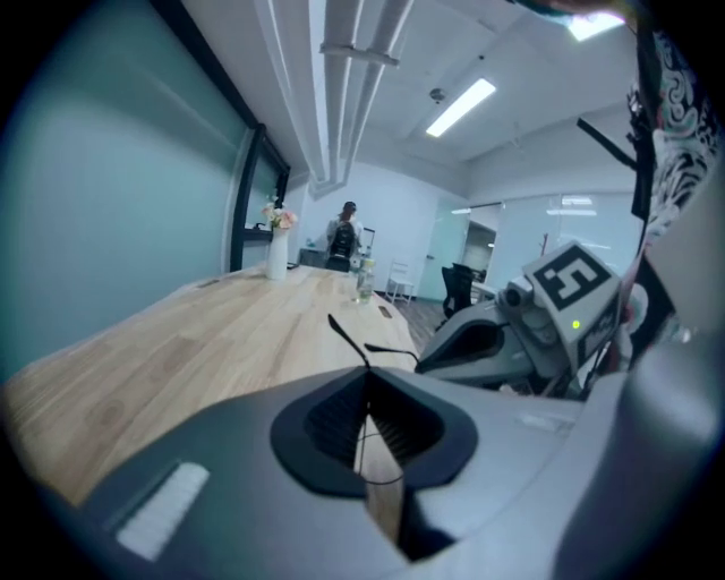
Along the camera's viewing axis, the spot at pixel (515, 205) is 2.21 metres out.
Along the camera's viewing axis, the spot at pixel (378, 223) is 3.21 metres out.
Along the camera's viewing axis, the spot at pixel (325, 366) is 0.30 metres out.
